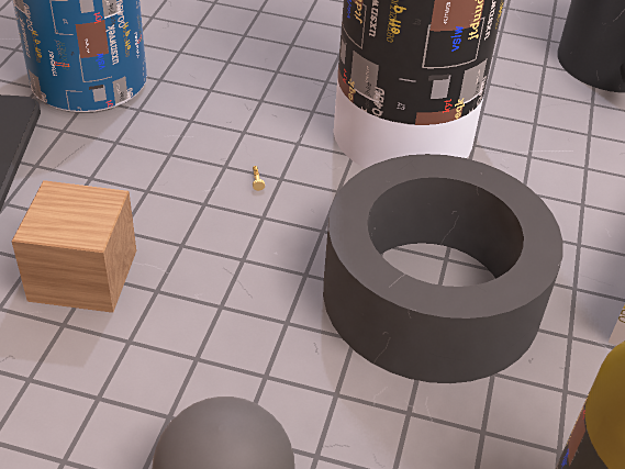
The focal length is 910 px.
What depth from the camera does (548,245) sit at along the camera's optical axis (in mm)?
435

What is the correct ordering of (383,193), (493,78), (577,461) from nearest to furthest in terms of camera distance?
(577,461) < (383,193) < (493,78)

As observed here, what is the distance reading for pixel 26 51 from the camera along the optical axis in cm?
54.9

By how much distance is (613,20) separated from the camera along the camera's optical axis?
58.1 centimetres

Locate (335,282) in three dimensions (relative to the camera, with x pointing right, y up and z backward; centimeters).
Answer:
(1.1, -2.3, -43.5)

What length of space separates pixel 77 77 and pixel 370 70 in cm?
17.9

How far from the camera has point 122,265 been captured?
0.460 metres

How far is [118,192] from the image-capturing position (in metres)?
0.453

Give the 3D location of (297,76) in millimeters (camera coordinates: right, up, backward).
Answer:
(-10, 106, -609)

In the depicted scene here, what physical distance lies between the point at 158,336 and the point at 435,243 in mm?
160

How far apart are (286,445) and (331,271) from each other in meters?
0.108

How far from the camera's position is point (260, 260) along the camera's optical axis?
0.485 m

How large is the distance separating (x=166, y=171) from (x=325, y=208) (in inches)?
3.82

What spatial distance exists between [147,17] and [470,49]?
0.270 m

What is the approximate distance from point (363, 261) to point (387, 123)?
122mm

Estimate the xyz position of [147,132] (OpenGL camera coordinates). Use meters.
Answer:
(-0.101, 0.063, -0.559)

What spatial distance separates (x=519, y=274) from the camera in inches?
16.55

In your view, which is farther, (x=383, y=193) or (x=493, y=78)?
(x=493, y=78)

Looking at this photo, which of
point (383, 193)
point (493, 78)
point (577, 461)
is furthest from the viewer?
point (493, 78)

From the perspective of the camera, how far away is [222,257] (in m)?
0.486

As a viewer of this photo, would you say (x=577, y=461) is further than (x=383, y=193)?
No

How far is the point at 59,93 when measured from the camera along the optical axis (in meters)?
0.555
